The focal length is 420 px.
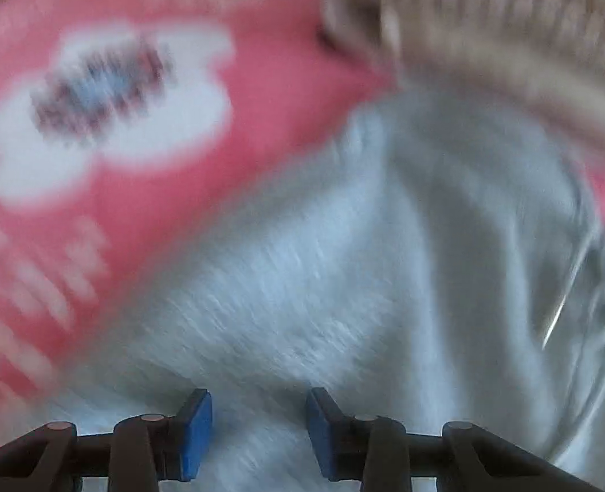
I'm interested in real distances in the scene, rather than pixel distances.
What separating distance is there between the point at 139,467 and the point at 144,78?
33.4 cm

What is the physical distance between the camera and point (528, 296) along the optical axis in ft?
0.553

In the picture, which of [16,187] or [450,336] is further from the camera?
[16,187]

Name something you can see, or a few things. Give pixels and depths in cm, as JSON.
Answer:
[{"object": "drawstring", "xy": [567, 282], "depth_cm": 17.0}]

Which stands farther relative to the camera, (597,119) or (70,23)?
(70,23)

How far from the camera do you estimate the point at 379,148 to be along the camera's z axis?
222 millimetres

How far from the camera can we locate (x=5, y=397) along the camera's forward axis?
169mm

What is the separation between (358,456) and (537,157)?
0.185 m

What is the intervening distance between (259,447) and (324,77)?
0.844 ft

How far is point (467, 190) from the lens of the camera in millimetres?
199

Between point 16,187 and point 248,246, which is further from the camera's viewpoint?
point 16,187

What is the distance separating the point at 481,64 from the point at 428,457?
0.740ft

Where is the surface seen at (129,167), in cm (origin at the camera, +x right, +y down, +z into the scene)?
(-11.0, -5.3, 25.8)

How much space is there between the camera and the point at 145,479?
63 mm

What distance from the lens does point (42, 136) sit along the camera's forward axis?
0.295 meters

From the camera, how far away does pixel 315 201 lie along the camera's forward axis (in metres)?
0.200

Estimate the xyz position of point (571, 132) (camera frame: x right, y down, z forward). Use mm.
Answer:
(165, -74, 218)

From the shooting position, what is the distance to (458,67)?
233 millimetres
